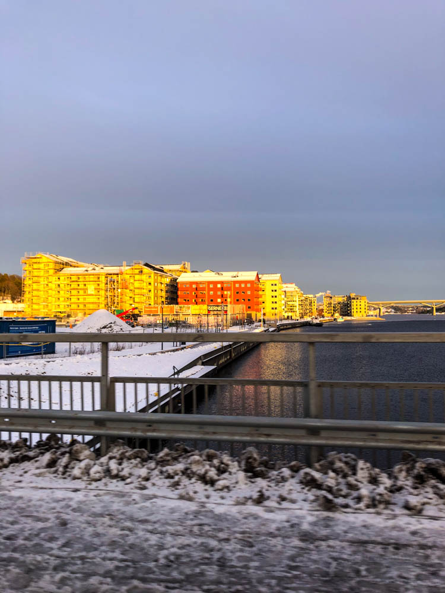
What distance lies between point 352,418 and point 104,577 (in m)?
17.5

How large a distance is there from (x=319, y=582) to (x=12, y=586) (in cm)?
184

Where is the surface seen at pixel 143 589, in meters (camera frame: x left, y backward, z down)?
(0.47, -2.71, 1.73)

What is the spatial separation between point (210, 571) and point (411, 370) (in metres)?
41.7

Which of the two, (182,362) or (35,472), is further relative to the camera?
(182,362)

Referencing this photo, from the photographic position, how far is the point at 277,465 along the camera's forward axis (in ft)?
15.6

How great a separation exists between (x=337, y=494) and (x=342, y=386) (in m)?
1.34

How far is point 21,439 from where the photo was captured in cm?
543

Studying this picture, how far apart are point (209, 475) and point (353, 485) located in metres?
1.33

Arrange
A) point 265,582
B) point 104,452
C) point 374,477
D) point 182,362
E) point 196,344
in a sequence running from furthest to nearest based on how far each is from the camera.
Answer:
point 196,344 > point 182,362 > point 104,452 > point 374,477 > point 265,582

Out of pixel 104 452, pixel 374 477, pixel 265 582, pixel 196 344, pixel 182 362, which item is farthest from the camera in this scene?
pixel 196 344

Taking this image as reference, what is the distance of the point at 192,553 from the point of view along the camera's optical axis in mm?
3145

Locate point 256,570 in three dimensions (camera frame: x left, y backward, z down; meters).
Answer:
(-0.22, -2.92, 1.75)

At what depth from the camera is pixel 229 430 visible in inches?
177

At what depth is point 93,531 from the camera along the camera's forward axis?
349cm

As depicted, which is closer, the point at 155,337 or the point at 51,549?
the point at 51,549

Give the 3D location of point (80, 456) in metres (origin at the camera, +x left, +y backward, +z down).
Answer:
(1.52, -4.90, 1.71)

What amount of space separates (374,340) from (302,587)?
2.44 meters

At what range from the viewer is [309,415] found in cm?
466

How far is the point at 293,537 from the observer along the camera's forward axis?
132 inches

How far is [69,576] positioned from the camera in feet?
9.37

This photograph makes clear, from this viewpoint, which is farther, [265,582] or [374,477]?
[374,477]

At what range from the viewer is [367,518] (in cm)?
362
